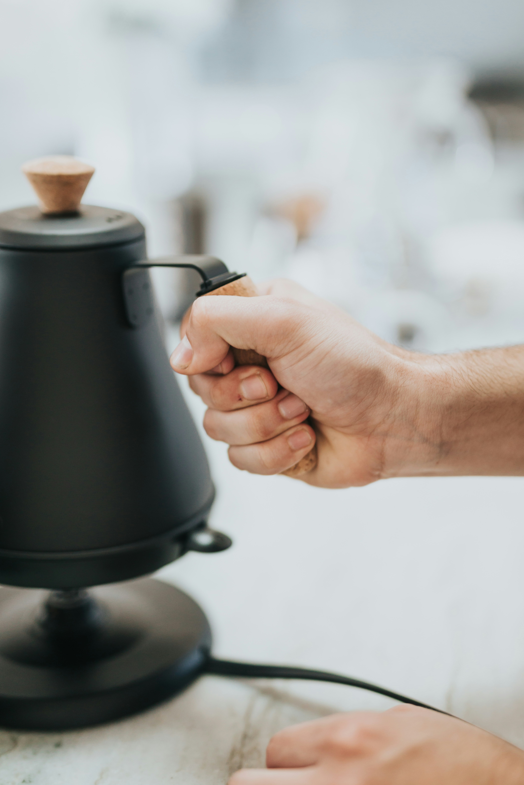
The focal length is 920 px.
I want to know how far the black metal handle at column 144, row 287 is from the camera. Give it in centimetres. 48.5
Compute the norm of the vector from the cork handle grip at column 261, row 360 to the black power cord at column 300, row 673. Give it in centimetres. 17.9
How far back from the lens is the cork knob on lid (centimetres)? 46.6
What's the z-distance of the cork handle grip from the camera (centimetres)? 53.9
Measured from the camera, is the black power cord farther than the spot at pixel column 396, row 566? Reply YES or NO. NO.
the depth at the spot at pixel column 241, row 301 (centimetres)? 49.9
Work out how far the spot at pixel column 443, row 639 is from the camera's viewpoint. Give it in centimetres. 55.8
